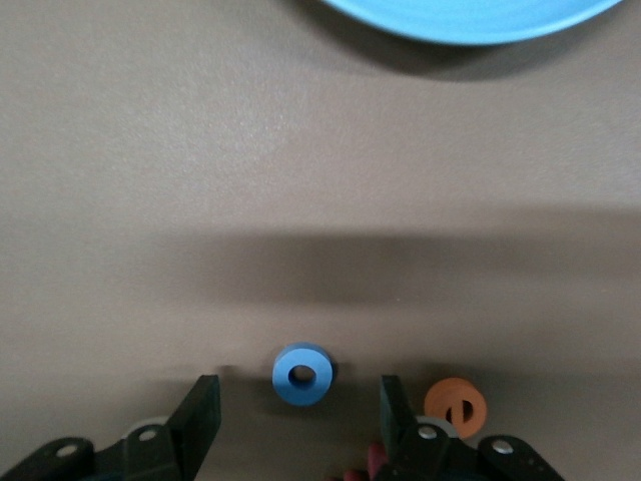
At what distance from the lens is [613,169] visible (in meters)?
0.165

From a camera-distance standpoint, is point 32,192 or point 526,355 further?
point 526,355

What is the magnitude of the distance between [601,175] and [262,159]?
144 millimetres

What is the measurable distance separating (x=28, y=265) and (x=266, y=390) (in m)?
0.110

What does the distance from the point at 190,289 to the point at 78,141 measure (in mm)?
72

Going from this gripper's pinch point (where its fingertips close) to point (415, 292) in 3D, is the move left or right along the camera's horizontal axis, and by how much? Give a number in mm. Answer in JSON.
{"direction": "right", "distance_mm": 50}

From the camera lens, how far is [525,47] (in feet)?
0.515

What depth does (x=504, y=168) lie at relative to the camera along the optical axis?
0.532 feet

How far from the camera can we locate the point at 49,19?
0.475ft

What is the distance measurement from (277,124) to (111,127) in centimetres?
6.5

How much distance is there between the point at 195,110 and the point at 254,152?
0.028m

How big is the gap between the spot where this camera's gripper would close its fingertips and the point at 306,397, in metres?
0.005

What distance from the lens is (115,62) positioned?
0.486ft

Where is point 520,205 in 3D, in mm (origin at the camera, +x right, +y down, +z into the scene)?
(84, -17, 164)

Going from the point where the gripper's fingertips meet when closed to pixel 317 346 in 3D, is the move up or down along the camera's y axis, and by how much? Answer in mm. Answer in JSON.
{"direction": "up", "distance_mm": 19}

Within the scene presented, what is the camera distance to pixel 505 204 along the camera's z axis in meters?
0.164

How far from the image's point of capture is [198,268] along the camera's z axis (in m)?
0.159

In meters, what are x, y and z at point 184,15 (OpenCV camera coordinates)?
(-0.053, -0.088, 0.148)

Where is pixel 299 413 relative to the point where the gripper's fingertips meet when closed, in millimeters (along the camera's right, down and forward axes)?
(0, 12, 5)

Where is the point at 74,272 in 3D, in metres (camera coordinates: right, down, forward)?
(-0.101, 0.011, 0.156)

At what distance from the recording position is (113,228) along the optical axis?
0.509 ft

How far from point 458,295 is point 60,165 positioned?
0.171 m

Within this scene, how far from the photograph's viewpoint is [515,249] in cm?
16.6

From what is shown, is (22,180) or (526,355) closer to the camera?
(22,180)
